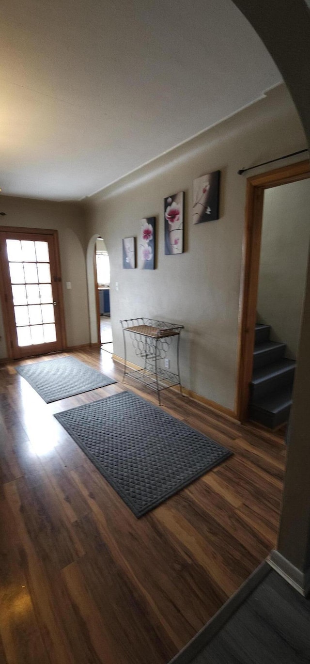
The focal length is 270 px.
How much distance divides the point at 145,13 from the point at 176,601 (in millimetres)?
2576

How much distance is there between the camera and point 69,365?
424cm

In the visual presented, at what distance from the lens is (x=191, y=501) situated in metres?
1.72

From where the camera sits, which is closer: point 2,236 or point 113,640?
point 113,640

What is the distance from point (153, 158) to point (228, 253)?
51.5 inches

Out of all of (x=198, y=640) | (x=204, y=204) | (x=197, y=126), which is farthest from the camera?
(x=204, y=204)

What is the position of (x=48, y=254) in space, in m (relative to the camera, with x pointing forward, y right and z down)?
(4.62, -1.80, -1.31)

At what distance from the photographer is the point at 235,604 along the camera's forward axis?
1.16 m

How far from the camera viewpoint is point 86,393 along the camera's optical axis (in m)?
3.23

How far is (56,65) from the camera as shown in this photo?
1506 mm

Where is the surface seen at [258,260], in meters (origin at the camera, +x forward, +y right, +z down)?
(2.33, 0.88, -0.61)

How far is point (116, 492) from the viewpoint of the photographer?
5.85 feet

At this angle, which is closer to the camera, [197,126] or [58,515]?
[58,515]

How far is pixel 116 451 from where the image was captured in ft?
7.11

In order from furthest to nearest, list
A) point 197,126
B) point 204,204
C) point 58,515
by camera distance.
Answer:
point 204,204
point 197,126
point 58,515

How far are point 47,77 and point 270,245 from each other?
2695 mm

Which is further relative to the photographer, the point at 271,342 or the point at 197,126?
the point at 271,342

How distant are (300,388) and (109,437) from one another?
5.70 feet

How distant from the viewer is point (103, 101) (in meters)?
1.82

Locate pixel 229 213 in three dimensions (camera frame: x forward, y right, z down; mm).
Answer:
(2373, 647, -1019)

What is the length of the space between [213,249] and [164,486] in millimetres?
2006

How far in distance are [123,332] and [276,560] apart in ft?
9.69

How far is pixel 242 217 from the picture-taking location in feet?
7.47
